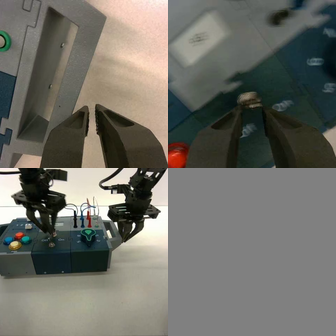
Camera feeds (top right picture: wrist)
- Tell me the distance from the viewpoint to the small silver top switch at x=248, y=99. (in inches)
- 5.8 in
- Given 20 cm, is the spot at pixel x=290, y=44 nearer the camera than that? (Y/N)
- Y
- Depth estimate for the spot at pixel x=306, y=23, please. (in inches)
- 5.4 in
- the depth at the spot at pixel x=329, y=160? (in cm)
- 7.1 cm
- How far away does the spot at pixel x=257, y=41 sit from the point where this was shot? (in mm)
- 135 mm
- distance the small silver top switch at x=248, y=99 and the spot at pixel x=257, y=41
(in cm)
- 5.5 cm
